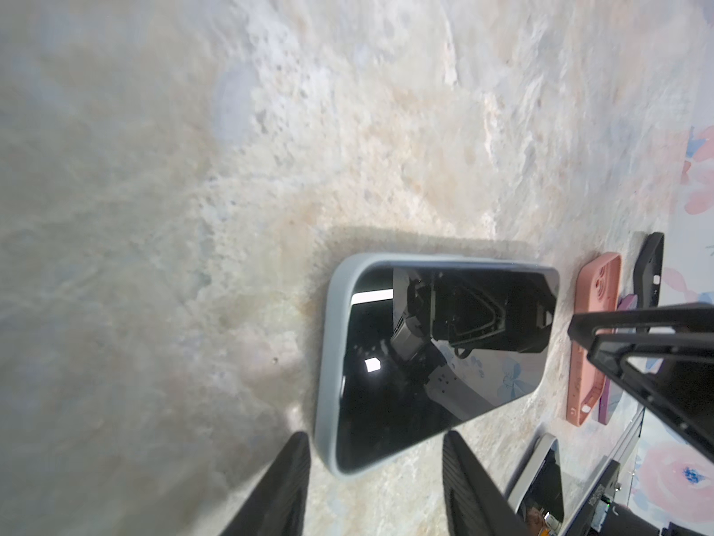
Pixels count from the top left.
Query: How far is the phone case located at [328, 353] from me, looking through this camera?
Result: The camera is 96 mm from the phone case located at [328, 353].
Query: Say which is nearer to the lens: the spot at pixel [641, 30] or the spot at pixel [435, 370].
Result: The nearer one is the spot at pixel [435, 370].
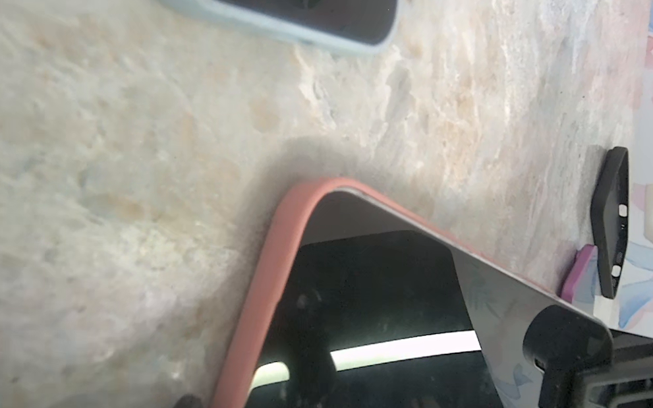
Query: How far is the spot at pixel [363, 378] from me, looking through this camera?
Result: The camera is 117 mm from the spot at pixel [363, 378].
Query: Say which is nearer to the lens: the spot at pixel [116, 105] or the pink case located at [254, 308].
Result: The nearer one is the spot at pixel [116, 105].
